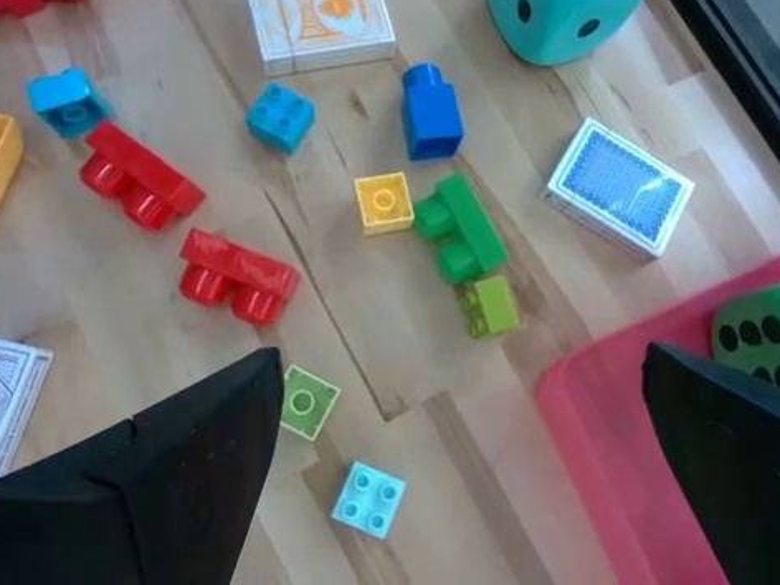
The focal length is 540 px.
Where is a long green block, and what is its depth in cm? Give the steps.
Position in the image: (451, 222)
Opposite edges: (434, 192), (480, 274)
Apparent size = √((480 − 434)² + (274 − 192)²) = 94 px
Actual size ≈ 6.0 cm
Distance from the camera = focal length × actual size ÷ apparent size = 540 × 6.0 ÷ 94 = 34.5 cm
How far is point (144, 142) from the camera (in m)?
0.346
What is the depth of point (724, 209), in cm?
39.8
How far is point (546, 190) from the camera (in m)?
0.364
